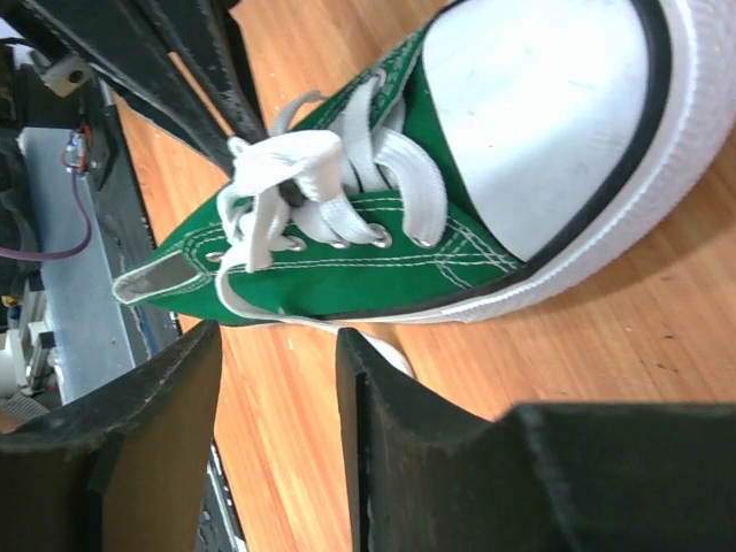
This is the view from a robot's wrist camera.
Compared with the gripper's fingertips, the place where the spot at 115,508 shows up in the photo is lower.
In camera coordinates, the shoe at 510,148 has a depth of 0.118 m.
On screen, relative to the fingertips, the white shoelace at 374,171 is higher.
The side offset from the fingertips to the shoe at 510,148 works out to 0.057 m right.
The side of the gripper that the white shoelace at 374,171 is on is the right.
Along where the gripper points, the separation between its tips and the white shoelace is 0.037 m.
